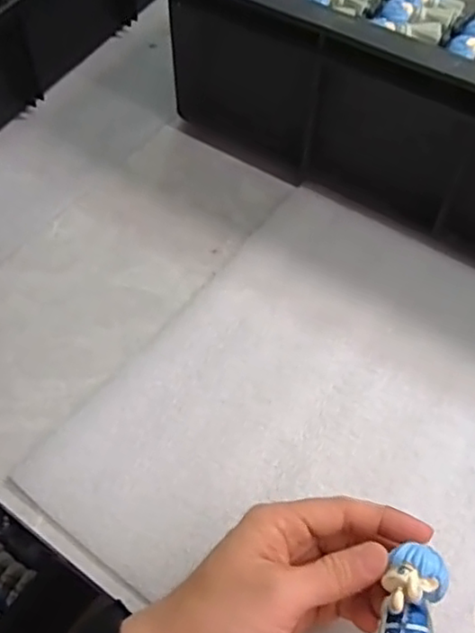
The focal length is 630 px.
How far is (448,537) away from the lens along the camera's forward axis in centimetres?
32.3

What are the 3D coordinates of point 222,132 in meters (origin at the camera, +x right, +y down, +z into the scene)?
(-0.012, -0.137, 0.488)

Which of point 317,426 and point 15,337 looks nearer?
point 317,426

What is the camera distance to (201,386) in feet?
1.229

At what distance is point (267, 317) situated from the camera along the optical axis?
405 mm

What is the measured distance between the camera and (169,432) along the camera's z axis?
35.6cm

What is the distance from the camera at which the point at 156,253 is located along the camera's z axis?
439 mm

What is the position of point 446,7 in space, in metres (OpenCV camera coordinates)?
(0.161, -0.236, 0.507)

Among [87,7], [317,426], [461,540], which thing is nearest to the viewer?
[461,540]

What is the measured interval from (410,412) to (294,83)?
0.714 feet

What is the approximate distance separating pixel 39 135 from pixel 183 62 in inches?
5.12

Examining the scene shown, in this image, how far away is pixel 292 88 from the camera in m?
0.412

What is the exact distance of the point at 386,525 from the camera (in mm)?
281

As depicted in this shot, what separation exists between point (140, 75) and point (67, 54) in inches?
2.39

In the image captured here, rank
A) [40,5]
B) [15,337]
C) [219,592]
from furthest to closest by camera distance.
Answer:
[40,5], [15,337], [219,592]

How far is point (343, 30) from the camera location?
1.224ft

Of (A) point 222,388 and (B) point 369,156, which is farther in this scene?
(B) point 369,156

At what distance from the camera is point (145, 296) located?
41.9 centimetres

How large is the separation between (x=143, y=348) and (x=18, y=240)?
0.132 metres

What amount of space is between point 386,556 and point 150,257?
0.255m

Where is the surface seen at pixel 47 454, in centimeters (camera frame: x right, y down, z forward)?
(-10.8, 7.9, 34.9)

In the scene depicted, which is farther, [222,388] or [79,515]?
[222,388]

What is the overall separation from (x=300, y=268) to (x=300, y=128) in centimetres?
9.1
